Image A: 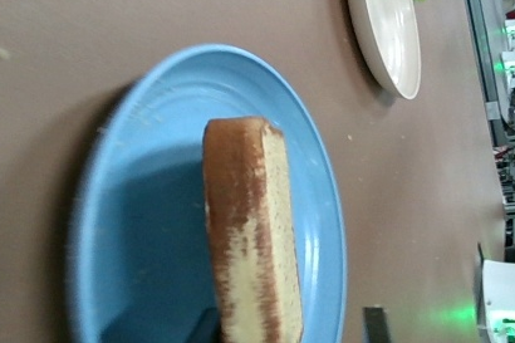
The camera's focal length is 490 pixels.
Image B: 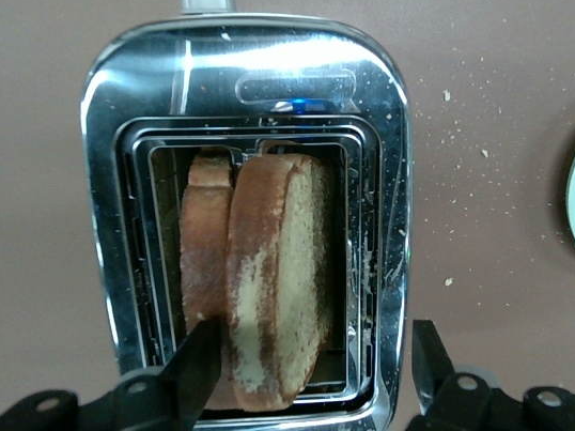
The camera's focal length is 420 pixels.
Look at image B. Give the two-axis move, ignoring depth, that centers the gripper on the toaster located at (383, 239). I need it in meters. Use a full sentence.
Lining up the fingers on the toaster located at (383, 239) means moving them 0.030 m to the right and 0.030 m up.
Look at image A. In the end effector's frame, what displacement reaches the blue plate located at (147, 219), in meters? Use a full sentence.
To land the fingertips on the blue plate located at (147, 219), translate the gripper 0.064 m to the left, 0.030 m up and 0.040 m forward.
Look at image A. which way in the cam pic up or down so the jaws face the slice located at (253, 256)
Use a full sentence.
Pointing the TCP at the slice located at (253, 256) means moving it in the image up.
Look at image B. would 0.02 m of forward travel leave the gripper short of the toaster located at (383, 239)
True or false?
True.
